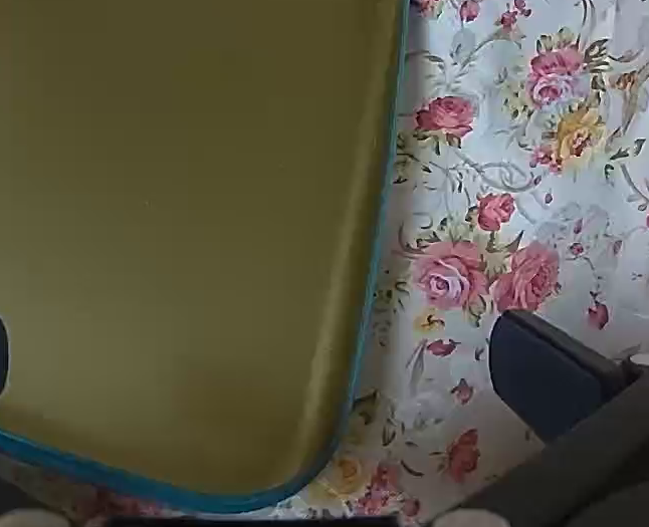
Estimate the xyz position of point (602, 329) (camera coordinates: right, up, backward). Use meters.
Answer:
(0.096, -0.025, -0.247)

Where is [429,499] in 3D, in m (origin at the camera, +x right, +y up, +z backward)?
(0.036, -0.081, -0.246)

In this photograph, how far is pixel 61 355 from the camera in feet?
0.75

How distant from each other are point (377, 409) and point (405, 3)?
6.46 inches

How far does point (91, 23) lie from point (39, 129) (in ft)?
0.20

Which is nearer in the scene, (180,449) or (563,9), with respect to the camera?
(180,449)

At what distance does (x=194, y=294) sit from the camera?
25.1cm

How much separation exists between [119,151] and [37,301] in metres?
0.07

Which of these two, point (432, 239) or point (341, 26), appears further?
point (341, 26)

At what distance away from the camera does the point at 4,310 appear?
0.758 ft

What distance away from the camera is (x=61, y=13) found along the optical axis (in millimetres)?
298

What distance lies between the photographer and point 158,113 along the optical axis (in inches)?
11.13

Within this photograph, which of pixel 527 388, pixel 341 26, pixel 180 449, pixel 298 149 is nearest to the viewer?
pixel 527 388

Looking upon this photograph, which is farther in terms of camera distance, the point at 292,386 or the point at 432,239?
the point at 432,239

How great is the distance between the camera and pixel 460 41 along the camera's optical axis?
1.067ft

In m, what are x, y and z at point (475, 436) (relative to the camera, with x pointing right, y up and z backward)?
(0.053, -0.061, -0.254)

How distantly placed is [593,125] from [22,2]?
24.6 centimetres

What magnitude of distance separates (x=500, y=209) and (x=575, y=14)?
88 mm

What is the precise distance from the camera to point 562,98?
0.28 m

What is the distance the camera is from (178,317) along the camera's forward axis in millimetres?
246

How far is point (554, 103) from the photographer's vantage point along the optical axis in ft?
0.94

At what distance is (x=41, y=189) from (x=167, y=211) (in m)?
0.05

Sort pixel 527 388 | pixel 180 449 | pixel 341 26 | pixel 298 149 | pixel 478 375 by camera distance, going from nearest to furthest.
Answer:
pixel 527 388 → pixel 180 449 → pixel 478 375 → pixel 298 149 → pixel 341 26
